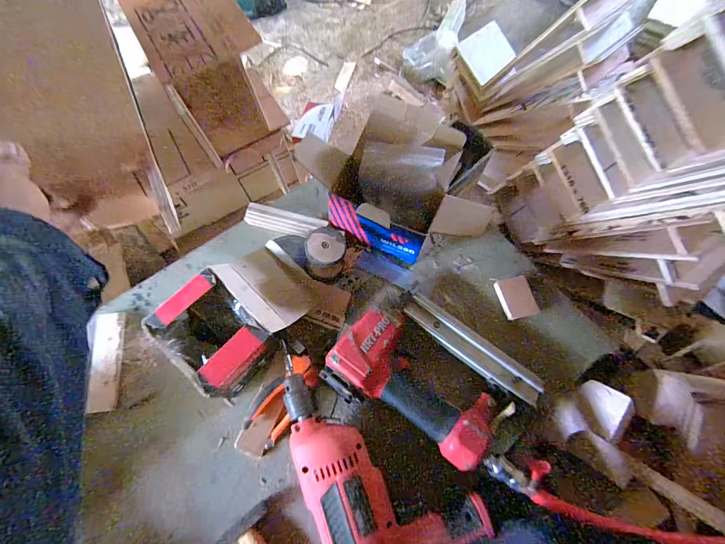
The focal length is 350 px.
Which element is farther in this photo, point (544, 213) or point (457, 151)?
point (544, 213)

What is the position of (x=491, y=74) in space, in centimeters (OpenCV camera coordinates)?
(24.2, -37.0, 66.2)

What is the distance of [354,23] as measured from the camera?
1.11 m

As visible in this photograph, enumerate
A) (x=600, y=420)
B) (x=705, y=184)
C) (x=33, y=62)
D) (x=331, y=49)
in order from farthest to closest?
(x=331, y=49), (x=600, y=420), (x=33, y=62), (x=705, y=184)

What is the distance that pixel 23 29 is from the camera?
0.35 m

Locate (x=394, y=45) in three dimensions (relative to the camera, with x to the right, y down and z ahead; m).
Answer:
(0.095, -0.685, 1.065)

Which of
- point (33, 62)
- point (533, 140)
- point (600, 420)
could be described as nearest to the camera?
point (33, 62)

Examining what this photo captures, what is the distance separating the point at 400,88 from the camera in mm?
941

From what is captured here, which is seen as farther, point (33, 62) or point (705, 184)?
point (33, 62)

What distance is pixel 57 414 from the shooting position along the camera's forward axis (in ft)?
0.84

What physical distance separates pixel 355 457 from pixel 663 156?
0.41 metres

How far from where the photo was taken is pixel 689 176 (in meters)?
0.32

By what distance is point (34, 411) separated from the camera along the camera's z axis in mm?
244

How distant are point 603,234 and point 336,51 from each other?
3.137 ft

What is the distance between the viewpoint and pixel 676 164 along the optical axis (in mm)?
321

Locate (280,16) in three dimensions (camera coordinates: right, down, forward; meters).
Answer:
(-0.259, -0.805, 1.109)

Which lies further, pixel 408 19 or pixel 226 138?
pixel 408 19

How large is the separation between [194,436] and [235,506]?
91mm

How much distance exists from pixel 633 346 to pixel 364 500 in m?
0.42

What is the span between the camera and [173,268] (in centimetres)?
49.5

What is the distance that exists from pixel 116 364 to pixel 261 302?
0.684 ft

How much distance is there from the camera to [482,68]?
0.67 m

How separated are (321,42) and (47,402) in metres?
1.14
